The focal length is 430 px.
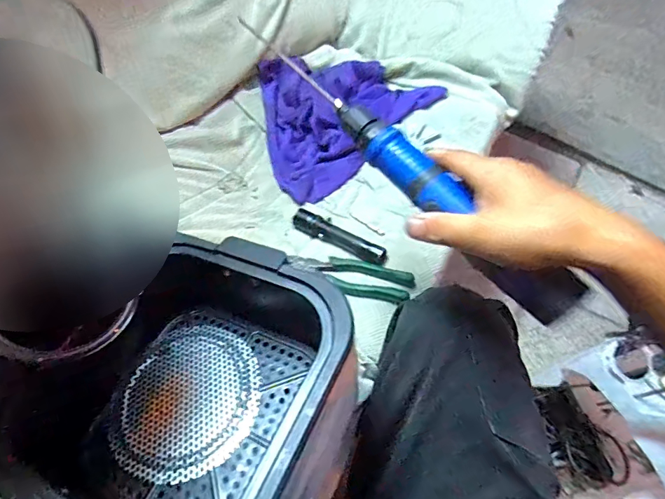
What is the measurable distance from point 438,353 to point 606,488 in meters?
0.599

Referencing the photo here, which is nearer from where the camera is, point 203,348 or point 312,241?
point 203,348

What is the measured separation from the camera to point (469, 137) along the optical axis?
2.285 feet

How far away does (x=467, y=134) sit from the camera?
69.9 cm

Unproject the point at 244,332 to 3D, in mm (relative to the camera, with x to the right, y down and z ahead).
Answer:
(-103, 96, 489)

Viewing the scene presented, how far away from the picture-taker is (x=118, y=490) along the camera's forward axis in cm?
38.3

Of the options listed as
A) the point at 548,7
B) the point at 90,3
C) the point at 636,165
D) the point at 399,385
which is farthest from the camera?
the point at 636,165

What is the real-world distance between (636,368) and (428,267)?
30.4 cm

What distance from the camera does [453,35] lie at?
739 millimetres

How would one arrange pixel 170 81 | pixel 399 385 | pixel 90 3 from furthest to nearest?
pixel 170 81 → pixel 90 3 → pixel 399 385

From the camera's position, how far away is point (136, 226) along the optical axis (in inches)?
16.56

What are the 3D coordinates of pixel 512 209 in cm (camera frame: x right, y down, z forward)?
(13.4, -3.0, 33.9)

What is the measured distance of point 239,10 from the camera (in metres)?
0.704

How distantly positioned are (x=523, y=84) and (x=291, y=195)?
424mm

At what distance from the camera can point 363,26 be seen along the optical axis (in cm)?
78.2

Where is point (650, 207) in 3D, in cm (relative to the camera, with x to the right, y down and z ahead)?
(74.4, -9.8, 109.8)

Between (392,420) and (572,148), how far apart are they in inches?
38.05

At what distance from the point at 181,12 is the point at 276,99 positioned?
19.8 cm

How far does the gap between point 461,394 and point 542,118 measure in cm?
97.6

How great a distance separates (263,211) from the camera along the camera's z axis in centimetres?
69.0

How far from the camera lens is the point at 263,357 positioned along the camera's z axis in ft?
1.538

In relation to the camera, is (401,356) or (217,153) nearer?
(401,356)

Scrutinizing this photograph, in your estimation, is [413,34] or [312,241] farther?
[413,34]
